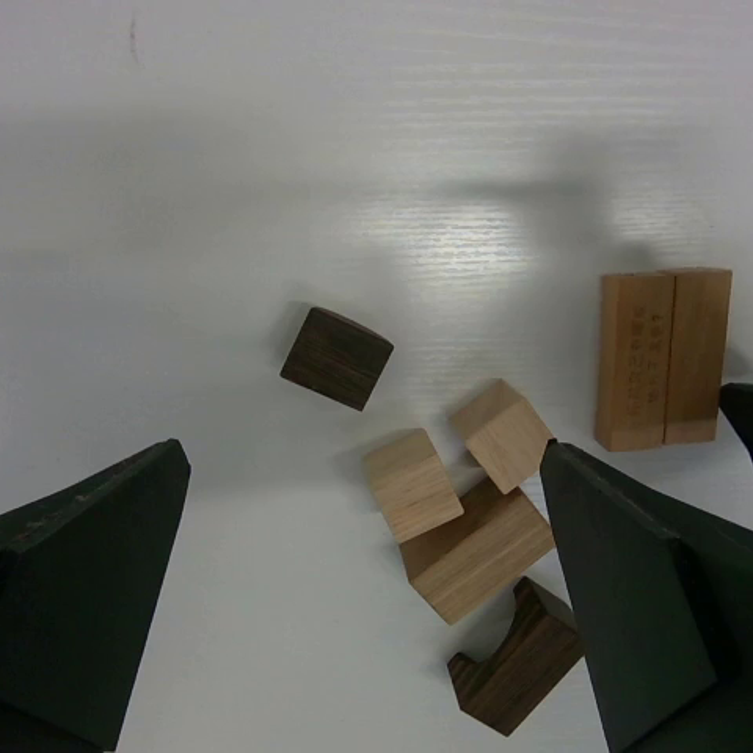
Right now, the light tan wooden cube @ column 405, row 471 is 9.1 cm from the gripper tips.
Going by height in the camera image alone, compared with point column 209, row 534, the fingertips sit higher.
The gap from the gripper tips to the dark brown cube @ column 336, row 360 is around 9.1 cm.
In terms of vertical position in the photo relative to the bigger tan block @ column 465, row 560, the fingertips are further up.
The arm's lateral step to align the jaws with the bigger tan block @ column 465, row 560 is 3.8 cm to the right.
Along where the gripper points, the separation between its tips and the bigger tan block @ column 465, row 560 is 2.2 cm.
